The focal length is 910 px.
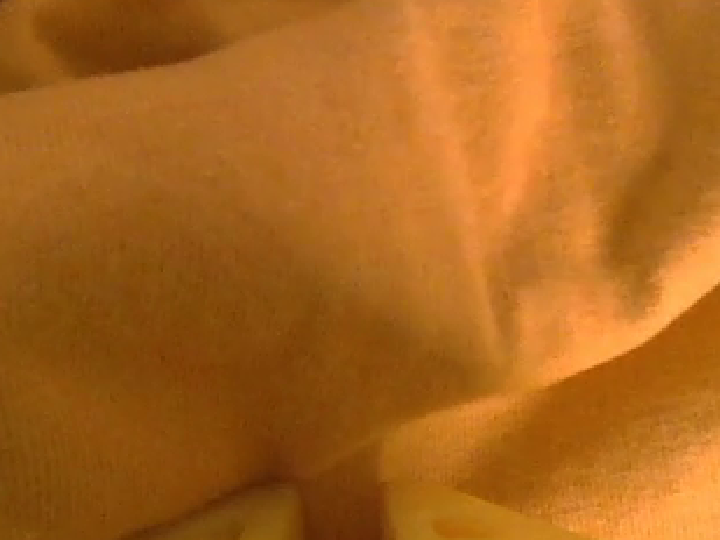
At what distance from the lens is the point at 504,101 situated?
87mm

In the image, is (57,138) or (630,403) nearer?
(57,138)

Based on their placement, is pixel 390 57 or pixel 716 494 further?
pixel 716 494

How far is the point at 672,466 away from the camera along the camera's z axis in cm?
10.0

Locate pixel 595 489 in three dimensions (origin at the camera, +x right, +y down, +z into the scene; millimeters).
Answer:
(25, 23, 99)

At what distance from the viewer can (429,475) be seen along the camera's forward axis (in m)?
0.09

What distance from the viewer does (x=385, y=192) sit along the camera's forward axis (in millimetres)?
81

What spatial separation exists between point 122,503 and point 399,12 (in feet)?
0.16

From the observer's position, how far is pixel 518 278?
87mm

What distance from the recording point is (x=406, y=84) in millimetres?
82

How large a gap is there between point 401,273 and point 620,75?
0.103ft

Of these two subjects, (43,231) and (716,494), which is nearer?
(43,231)

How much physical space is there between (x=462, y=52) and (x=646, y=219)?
2.5 centimetres

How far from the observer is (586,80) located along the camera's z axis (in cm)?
9.0

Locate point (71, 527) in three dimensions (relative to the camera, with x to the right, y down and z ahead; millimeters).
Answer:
(-22, 20, 71)

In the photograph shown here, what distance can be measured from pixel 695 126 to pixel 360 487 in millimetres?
48

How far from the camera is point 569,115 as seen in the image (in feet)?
0.29

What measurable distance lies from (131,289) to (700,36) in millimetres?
62

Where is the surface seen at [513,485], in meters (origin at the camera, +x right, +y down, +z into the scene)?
(0.016, 0.022, 0.097)

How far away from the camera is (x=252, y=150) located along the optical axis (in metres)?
0.08
